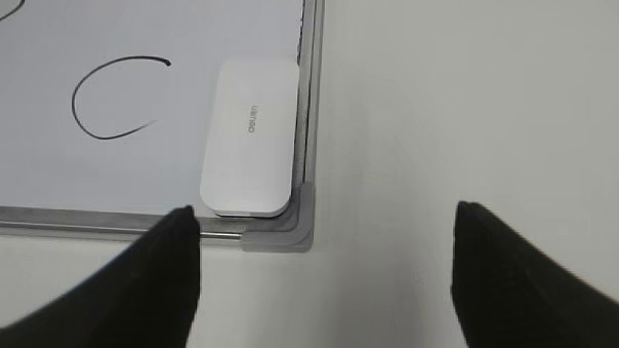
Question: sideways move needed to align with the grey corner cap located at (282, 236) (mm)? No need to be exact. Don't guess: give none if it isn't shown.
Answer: left: 26

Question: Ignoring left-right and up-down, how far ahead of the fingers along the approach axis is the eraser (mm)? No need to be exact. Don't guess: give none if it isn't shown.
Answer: 225

